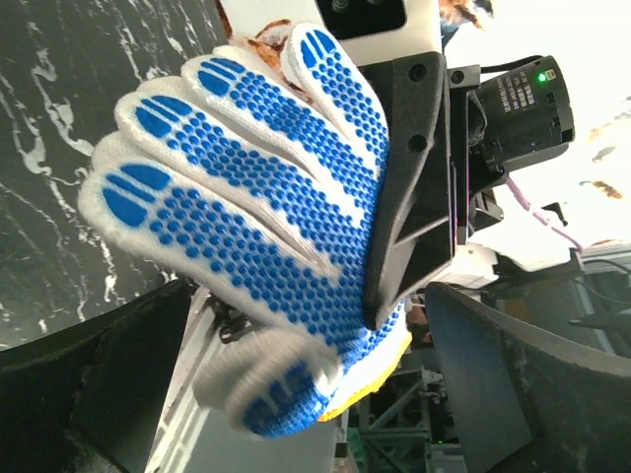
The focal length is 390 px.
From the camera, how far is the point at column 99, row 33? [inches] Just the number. 13.0
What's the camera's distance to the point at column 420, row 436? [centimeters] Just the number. 324.5
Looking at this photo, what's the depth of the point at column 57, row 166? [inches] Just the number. 10.6
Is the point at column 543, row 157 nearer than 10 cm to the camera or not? no
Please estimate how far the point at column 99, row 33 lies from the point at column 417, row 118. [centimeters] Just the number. 30.7
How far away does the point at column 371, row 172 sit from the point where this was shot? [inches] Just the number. 6.1
